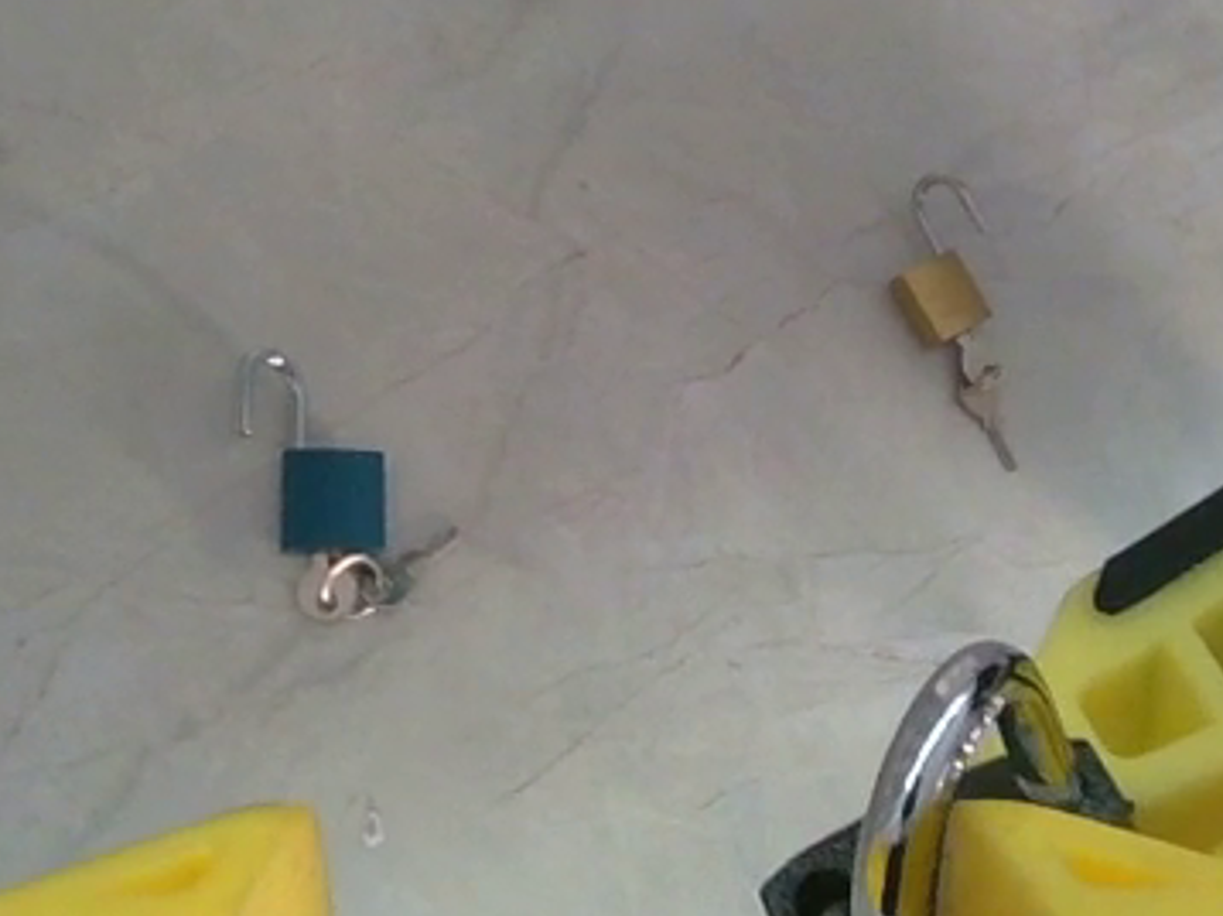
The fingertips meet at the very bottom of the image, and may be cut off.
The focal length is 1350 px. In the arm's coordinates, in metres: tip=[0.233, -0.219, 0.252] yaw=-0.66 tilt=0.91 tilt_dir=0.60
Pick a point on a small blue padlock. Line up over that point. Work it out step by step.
Small blue padlock: at (326, 483)
Going straight down, the gripper lands at: (237, 910)
Gap right in the image ≈ 0.009 m
Gap up in the image ≈ 0.094 m
Image right, in the arm's axes = (cos(yaw), sin(yaw)) = (cos(-0.66), sin(-0.66)) = (0.790, -0.613)
Image up, in the arm's axes = (-sin(yaw), cos(yaw)) = (0.613, 0.790)
Move = gap right × image right + gap up × image up = 0.009 × (0.790, -0.613) + 0.094 × (0.613, 0.790) = (0.065, 0.069) m
Target = tip + move = (0.233, -0.219) + (0.065, 0.069) = (0.298, -0.150) m
Length of the move = √(0.065² + 0.069²) = 0.095 m
Lined up before the move (within 0.02 m)? 0.095 ≥ 0.02, so no
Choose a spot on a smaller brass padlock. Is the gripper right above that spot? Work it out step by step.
Smaller brass padlock: at (941, 302)
Going straight down, the gripper lands at: (237, 910)
Gap right in the image ≈ 0.186 m
Gap up in the image ≈ 0.170 m
Image right, in the arm's axes = (cos(yaw), sin(yaw)) = (cos(-0.66), sin(-0.66)) = (0.790, -0.613)
Image up, in the arm's axes = (-sin(yaw), cos(yaw)) = (0.613, 0.790)
Move = gap right × image right + gap up × image up = 0.186 × (0.790, -0.613) + 0.170 × (0.613, 0.790) = (0.251, 0.020) m
Target = tip + move = (0.233, -0.219) + (0.251, 0.020) = (0.484, -0.199) m
Length of the move = √(0.251² + 0.020²) = 0.252 m
Lined up (within 0.02 m)? 0.252 ≥ 0.02, so no
